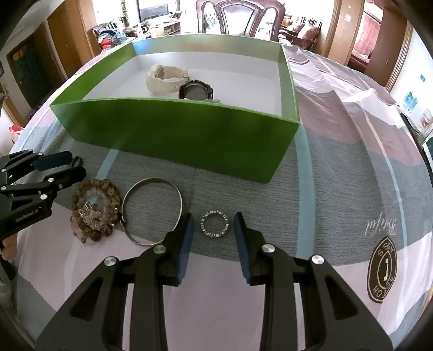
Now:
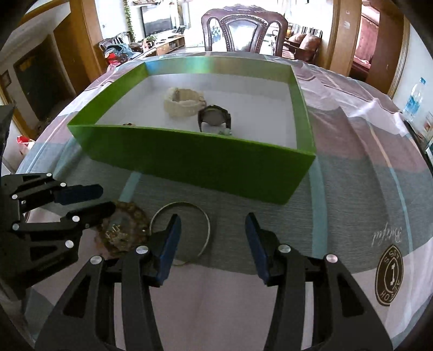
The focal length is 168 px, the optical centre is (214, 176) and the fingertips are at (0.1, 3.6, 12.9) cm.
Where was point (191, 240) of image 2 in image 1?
[162, 219]
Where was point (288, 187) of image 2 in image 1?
[271, 163]
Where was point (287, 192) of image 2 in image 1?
[270, 168]
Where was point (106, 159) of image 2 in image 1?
[87, 138]
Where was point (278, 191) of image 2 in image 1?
[260, 168]
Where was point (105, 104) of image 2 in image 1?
[90, 83]
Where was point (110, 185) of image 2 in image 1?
[89, 163]
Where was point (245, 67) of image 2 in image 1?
[234, 44]
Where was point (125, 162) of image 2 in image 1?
[104, 140]
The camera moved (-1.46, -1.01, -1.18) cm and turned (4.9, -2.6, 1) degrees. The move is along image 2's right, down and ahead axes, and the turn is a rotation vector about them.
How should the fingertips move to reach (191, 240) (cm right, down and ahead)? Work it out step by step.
Same point in image 1: (162, 219)
Lens distortion: too large to triangulate
Depth ≈ 14.2 cm
Right of the camera ≈ -2.1 cm
Down from the camera ≈ 5.8 cm
Offset = (right, down, depth) - fingertips = (-2.1, 5.8, 14.2) - (0.1, 3.6, 12.9) = (-2.2, 2.2, 1.3) cm
Between the fingers? no
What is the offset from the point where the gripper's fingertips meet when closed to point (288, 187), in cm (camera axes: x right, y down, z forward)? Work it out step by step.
Same point in image 1: (271, 163)
Lens distortion: too large to triangulate
Depth ≈ 12.9 cm
Right of the camera ≈ 6.2 cm
Down from the camera ≈ 0.9 cm
Offset = (right, down, depth) - fingertips = (6.2, 0.9, 12.9) - (0.1, 3.6, 12.9) = (6.1, -2.7, 0.0) cm
Between the fingers? no
